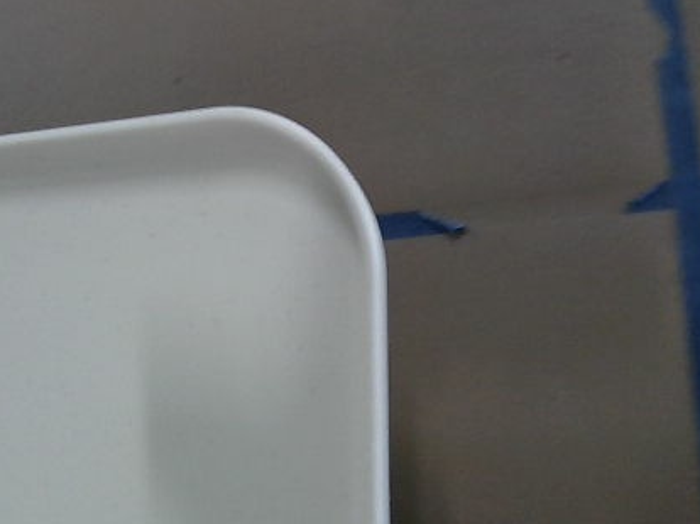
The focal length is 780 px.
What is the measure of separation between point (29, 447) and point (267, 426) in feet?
0.231

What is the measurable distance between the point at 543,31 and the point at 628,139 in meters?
0.049

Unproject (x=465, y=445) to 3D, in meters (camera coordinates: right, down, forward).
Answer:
(0.042, 0.066, 0.283)

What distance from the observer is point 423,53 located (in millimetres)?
298

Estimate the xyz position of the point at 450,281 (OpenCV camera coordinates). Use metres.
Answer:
(0.037, 0.007, 0.289)

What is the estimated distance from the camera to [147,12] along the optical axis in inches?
13.70

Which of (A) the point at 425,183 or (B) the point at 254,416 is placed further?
(A) the point at 425,183

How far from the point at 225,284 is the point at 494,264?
0.121m

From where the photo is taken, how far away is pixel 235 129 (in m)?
0.190

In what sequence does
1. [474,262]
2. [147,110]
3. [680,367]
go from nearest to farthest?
[680,367]
[474,262]
[147,110]

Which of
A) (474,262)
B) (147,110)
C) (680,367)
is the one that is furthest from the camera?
(147,110)

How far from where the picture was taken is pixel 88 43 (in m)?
0.360

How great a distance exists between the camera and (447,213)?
291 mm

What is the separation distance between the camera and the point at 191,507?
196 millimetres

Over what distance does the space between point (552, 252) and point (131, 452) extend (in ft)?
0.515

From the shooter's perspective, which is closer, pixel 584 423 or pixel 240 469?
pixel 240 469

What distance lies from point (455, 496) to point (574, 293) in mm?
84

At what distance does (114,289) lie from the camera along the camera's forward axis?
203mm

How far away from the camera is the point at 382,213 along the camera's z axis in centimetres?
30.0

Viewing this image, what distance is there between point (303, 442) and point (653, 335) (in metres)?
0.134

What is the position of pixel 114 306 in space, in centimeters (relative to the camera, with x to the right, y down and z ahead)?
(-6.2, 1.2, 20.3)

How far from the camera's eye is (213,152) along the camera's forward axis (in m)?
0.195

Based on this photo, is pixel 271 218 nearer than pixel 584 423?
Yes
